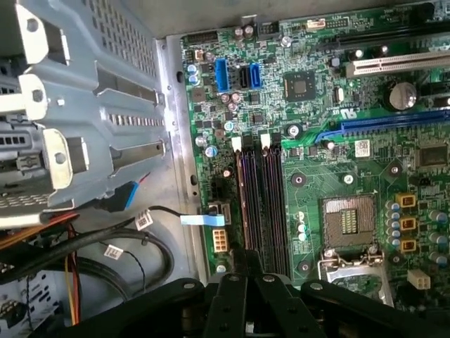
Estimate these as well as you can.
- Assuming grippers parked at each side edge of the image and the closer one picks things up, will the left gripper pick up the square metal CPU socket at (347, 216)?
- no
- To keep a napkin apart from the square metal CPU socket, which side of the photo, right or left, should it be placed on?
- left
